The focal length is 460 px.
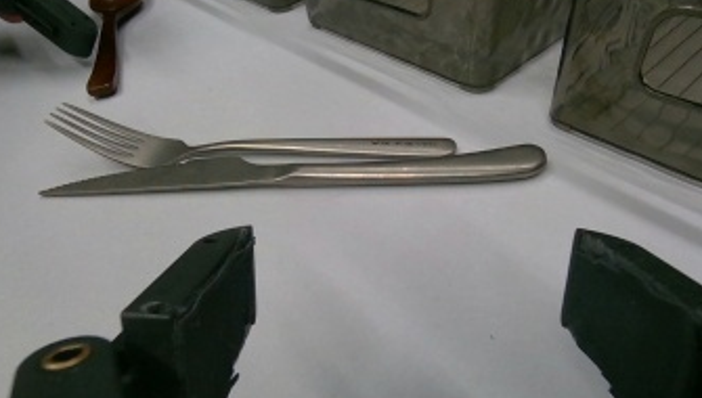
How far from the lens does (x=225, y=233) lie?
0.091 meters

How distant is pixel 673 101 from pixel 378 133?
120mm

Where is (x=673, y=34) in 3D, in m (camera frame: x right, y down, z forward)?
(0.180, -0.092, 0.251)

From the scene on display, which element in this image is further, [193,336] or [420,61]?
[420,61]

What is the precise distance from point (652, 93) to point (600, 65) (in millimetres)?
22

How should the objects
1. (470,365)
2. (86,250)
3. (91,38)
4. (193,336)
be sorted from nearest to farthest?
(193,336), (470,365), (86,250), (91,38)

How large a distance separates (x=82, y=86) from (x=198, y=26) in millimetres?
94

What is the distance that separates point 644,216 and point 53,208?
0.251m

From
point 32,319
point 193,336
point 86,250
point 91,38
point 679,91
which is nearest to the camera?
point 193,336

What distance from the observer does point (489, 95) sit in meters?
0.232

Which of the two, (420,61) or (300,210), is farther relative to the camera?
(420,61)

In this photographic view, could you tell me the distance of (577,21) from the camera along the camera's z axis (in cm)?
17.8

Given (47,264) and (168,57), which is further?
(168,57)

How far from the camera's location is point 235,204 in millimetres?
198

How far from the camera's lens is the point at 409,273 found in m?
0.159

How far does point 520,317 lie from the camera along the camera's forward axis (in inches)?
5.54

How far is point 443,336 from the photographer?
14.0cm

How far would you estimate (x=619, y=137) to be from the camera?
0.612 ft

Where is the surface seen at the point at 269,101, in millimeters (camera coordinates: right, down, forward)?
(-45, -54, 256)

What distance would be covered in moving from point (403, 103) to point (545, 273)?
0.119m

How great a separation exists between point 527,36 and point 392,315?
0.553 feet

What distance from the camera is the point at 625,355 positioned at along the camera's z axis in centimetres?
7.6

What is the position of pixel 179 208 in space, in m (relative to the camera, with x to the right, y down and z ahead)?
(-0.075, 0.004, 0.202)
